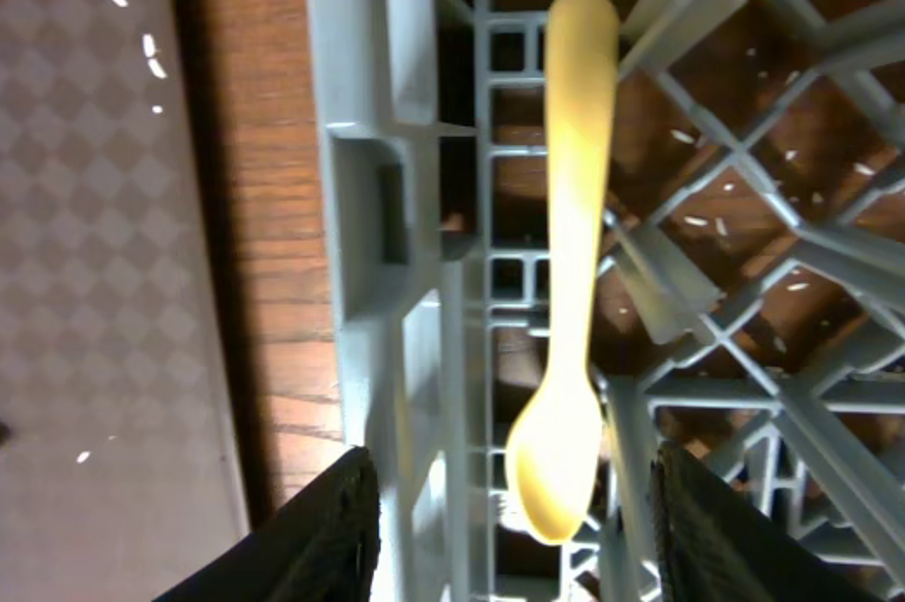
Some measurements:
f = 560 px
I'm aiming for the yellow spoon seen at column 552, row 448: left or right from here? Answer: right
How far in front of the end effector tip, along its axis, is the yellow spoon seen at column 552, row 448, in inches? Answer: 2.4 in
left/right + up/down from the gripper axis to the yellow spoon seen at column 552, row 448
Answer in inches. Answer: 0.6 in to the right / 1.6 in down
